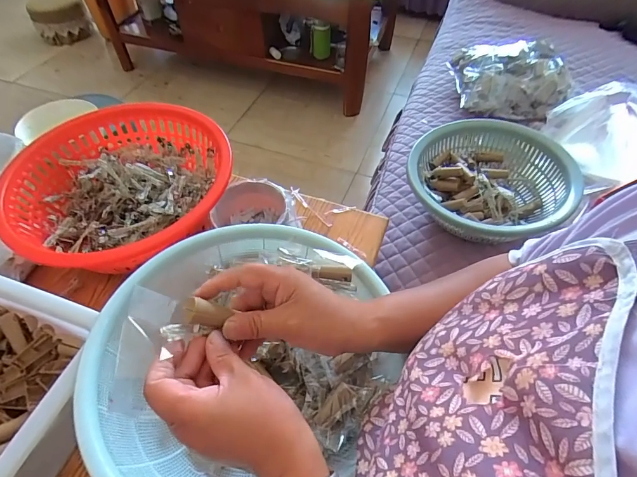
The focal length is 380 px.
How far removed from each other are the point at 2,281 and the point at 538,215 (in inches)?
31.80

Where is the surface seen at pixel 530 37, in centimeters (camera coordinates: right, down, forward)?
(64.8, -61.5, 114.9)

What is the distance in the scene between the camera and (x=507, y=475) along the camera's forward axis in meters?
0.181

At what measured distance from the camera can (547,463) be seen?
171 millimetres

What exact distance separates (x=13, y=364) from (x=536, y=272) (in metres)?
0.537

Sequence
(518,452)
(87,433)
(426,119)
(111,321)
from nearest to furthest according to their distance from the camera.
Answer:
(518,452) → (87,433) → (111,321) → (426,119)

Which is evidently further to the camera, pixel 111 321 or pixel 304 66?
pixel 304 66

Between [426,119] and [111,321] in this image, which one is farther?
[426,119]

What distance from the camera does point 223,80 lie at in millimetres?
1822

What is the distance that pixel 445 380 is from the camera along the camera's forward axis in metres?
0.250

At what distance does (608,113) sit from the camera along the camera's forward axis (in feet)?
2.863

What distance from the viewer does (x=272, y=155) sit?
154.2 centimetres

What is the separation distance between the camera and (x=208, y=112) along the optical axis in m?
1.731

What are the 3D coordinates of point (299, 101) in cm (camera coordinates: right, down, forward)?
(-8.7, -63.2, 174.0)

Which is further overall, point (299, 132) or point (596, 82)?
point (299, 132)

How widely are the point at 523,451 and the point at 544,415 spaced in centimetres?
2.2

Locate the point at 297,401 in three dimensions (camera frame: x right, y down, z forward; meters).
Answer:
(-0.024, 0.193, 0.446)

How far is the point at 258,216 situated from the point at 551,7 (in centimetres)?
124.4

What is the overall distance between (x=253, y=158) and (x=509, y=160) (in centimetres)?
102.3

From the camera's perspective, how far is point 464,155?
744mm

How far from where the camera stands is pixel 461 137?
77.1cm

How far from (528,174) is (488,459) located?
26.21 inches

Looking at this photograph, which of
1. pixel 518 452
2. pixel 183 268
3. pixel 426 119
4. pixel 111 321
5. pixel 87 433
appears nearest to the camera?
pixel 518 452
